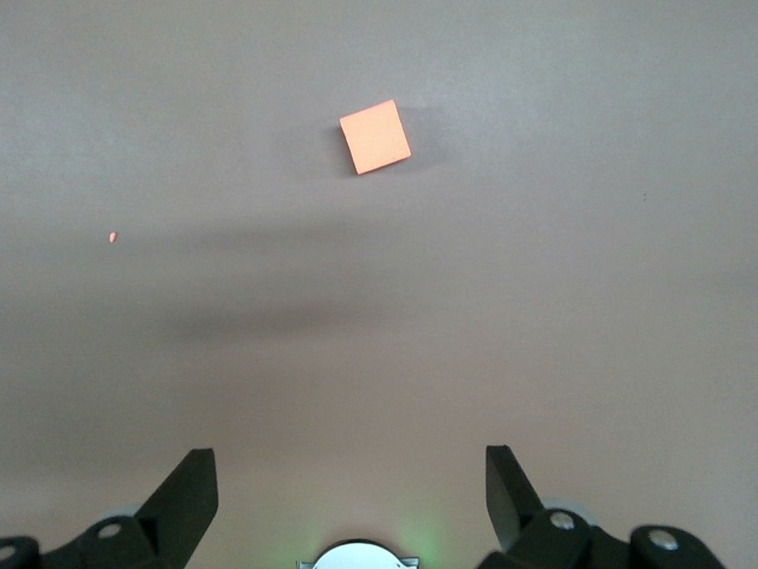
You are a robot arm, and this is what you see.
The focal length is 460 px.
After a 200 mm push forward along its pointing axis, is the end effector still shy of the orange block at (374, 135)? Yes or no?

Yes

